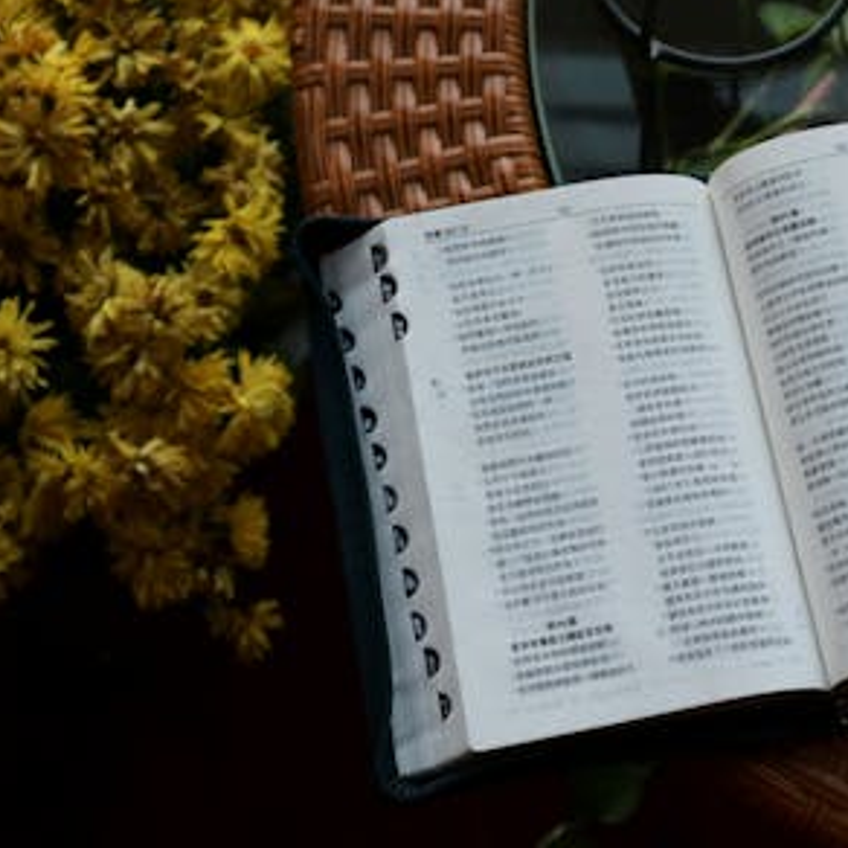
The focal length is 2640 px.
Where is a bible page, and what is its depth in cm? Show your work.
Position in the image: (593, 463)
Edge pixels: (535, 196), (651, 712)
Apparent span = √((651 − 535)² + (712 − 196)²) = 529 px
True span ≈ 15.7 cm
Distance = focal length × true span ÷ apparent span = 2640 × 15.7 ÷ 529 = 78.4 cm
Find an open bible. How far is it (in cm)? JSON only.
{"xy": [771, 428], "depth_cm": 79.1}
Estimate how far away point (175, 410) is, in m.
0.837
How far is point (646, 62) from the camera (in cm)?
87.1
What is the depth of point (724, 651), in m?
0.762
